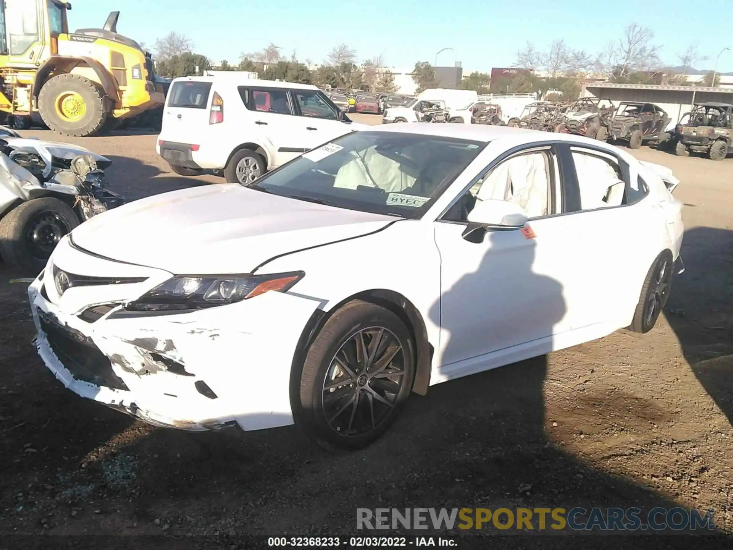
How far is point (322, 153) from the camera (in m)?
4.461
